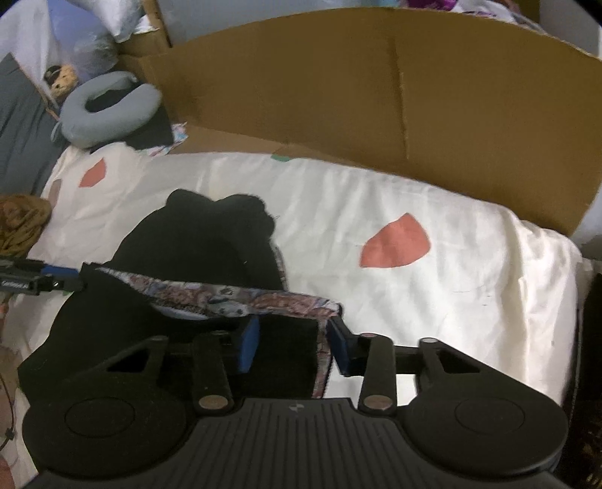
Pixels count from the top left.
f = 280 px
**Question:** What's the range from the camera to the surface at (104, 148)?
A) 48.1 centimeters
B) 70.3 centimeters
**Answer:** A

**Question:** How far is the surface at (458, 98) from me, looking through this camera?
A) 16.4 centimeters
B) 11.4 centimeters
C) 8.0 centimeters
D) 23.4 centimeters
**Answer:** D

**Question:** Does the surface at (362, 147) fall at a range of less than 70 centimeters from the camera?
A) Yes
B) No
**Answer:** A

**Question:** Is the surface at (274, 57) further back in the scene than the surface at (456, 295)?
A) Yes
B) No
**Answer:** A

